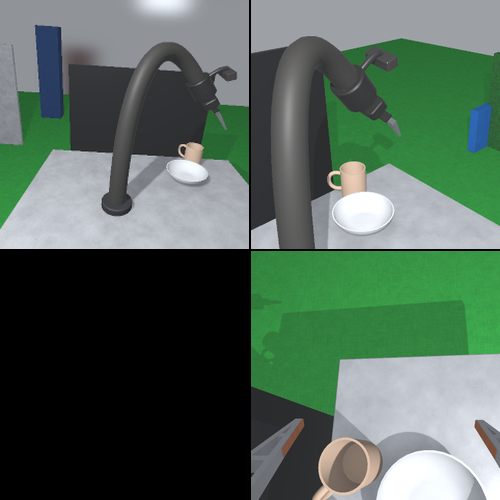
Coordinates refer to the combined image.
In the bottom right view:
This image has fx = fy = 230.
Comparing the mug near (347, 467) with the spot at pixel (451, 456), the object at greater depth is the mug near (347, 467).
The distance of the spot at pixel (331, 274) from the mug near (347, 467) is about 1.56 metres.
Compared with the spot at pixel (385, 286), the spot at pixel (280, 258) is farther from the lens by 0.29 metres.
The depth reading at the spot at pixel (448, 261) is 1.46 metres.
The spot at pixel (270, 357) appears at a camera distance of 1.52 metres.
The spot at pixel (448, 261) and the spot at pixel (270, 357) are 1.31 metres apart.
